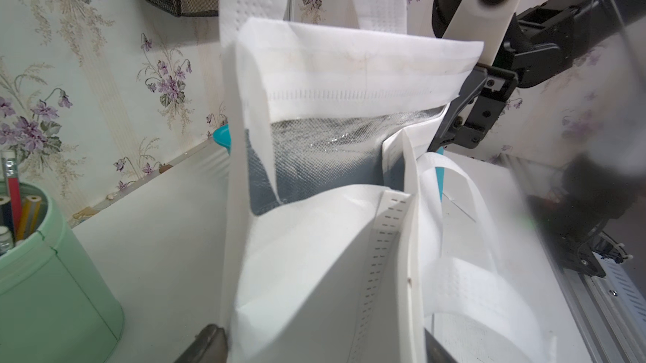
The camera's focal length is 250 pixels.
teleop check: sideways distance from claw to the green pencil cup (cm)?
left by 19.3
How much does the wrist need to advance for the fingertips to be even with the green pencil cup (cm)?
6.0
